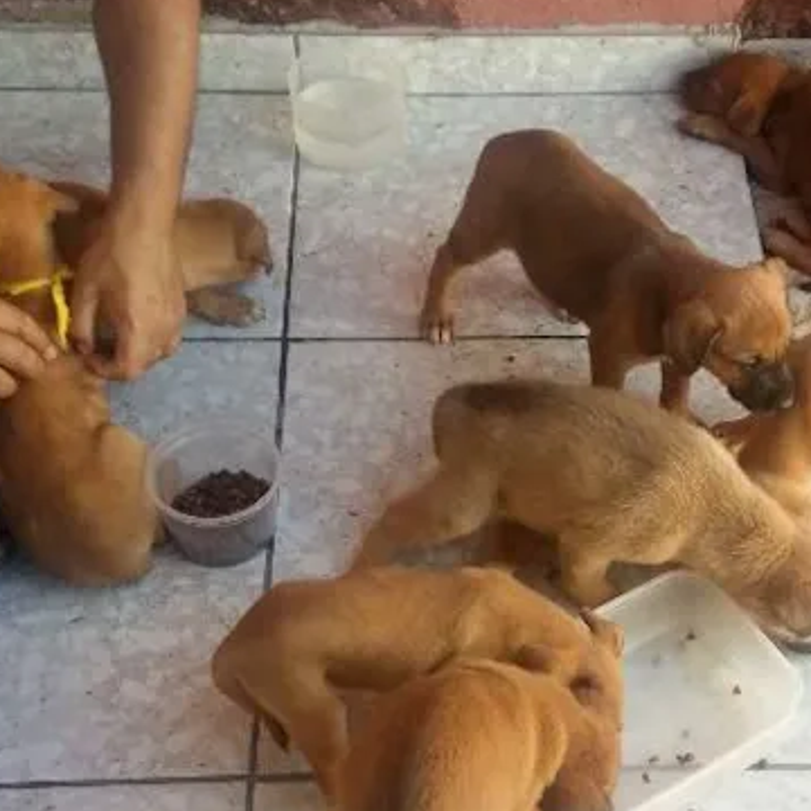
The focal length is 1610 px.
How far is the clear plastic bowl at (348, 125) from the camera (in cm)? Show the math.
Opposite edges: (290, 118), (408, 118)
Actual size ≈ 22.5 cm
Size in pixels = 408 − 290 = 118 px
Depth = focal length × actual size ÷ size in pixels = 1610 × 22.5 ÷ 118 = 307.0 cm
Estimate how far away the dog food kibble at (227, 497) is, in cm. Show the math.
Opposite edges: (175, 510), (267, 479)
Actual size ≈ 14.5 cm
Size in pixels = √((267 − 175)² + (510 − 479)²) = 97 px
Depth = focal length × actual size ÷ size in pixels = 1610 × 14.5 ÷ 97 = 240.7 cm
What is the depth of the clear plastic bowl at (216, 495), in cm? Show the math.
Opposite edges: (218, 421), (218, 568)
Actual size ≈ 21.9 cm
Size in pixels = 568 − 421 = 147 px
Depth = focal length × actual size ÷ size in pixels = 1610 × 21.9 ÷ 147 = 239.9 cm
